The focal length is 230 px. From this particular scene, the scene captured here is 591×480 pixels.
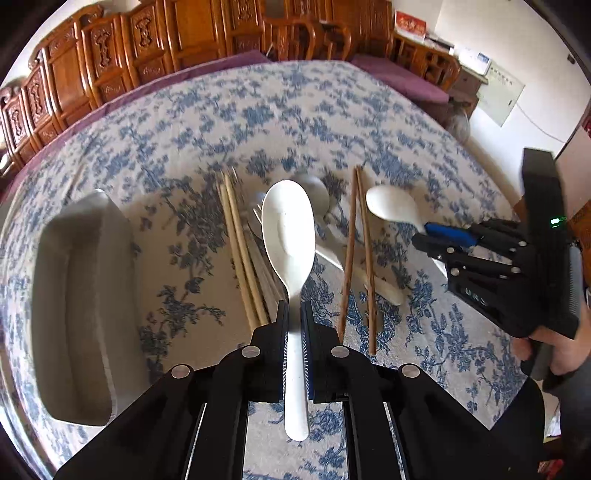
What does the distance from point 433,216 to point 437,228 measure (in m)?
0.044

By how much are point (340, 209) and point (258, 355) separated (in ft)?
0.574

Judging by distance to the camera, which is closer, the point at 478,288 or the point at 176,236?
the point at 478,288

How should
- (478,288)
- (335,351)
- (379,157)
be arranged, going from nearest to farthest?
(335,351) → (478,288) → (379,157)

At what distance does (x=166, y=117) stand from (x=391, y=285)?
0.427m

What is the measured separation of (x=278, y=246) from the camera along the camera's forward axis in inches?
5.98

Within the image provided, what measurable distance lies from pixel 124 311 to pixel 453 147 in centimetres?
52.4

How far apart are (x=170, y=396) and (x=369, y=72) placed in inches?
39.93

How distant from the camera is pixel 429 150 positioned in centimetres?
29.1

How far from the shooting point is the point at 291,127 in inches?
11.19

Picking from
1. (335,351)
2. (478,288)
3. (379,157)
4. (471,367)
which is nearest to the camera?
(335,351)

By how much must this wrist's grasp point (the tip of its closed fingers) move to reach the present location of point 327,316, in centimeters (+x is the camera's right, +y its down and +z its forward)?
(2.6, 1.7, 4.3)

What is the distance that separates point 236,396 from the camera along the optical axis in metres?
0.057

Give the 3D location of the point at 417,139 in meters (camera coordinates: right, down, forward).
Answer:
(0.202, -0.185, 0.303)

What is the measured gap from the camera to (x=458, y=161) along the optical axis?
293mm

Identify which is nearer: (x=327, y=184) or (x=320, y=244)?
(x=320, y=244)

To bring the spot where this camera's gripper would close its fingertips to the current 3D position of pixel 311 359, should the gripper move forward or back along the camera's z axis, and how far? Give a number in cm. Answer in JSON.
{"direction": "back", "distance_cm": 5.4}

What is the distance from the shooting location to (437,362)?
15.6 cm

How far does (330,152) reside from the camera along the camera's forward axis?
262mm

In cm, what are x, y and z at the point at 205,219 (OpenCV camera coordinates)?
(-8.7, -3.1, 20.8)

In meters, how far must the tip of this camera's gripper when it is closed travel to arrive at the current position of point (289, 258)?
0.035

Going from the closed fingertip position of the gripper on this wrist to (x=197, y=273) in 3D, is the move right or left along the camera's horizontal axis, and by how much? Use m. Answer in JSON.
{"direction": "left", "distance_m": 0.084}

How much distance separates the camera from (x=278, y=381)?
6.9 centimetres

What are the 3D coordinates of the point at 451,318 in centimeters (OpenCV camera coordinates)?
(15.1, 6.4, 17.5)

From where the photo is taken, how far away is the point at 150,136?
10.80 inches

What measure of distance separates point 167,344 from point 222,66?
102.3 centimetres

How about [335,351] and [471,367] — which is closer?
[335,351]
